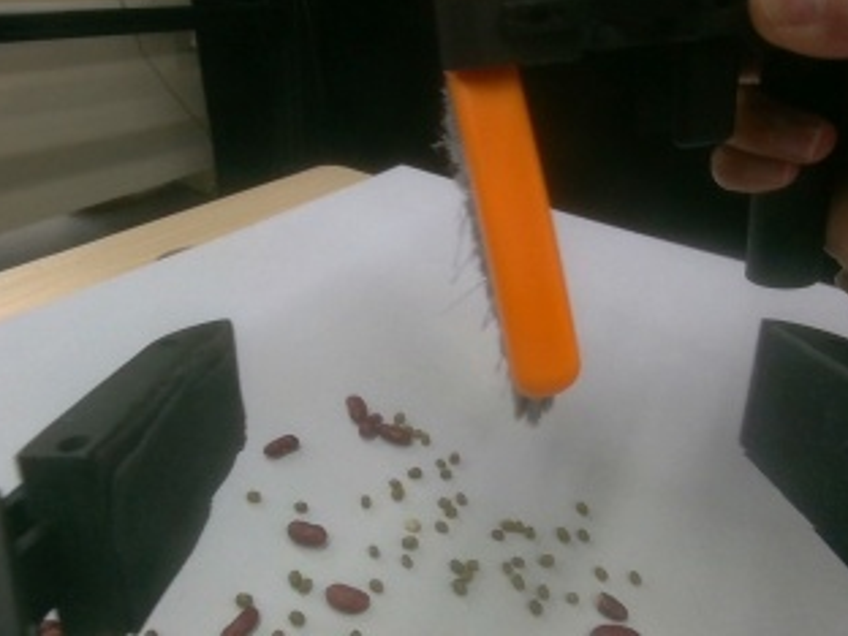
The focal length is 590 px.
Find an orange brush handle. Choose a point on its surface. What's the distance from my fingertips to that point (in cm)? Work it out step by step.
Where the fingertips would meet: at (486, 343), depth: about 11.2 cm
Orange brush handle: at (515, 210), depth: about 16.0 cm
Ahead = object depth - fingertip depth = 16.0 - 11.2 = 4.8 cm
Right of the fingertips: about 1.2 cm
Down from the fingertips: about -3.3 cm
Total distance = sqrt(ahead^2 + right^2 + down^2) = sqrt(4.8^2 + 1.2^2 + (-3.3)^2) = 5.9 cm
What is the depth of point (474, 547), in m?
0.231
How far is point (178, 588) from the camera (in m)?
0.209
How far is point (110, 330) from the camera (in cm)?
33.6
